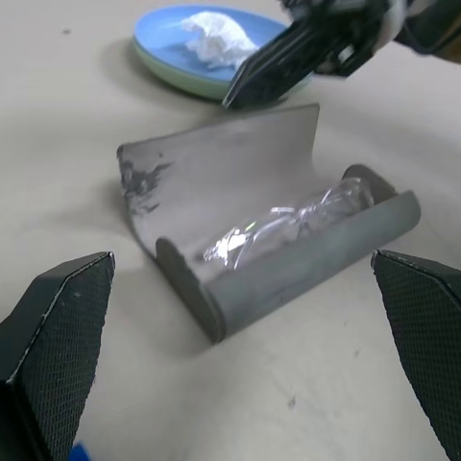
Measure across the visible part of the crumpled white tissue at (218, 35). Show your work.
Real size ≈ 4.9 cm
Opposite edges: (197, 57), (234, 20)
Size in pixels = sqrt((234 - 197)^2 + (57 - 20)^2) = 52 px
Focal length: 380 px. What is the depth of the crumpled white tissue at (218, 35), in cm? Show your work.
Distance = focal length * real size / size in pixels = 380 * 4.9 / 52 = 35.8 cm
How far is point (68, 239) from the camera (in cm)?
19.5
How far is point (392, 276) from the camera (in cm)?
9.4
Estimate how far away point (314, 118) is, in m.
0.250
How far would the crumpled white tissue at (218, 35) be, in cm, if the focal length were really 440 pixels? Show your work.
Distance = focal length * real size / size in pixels = 440 * 4.9 / 52 = 41.5 cm
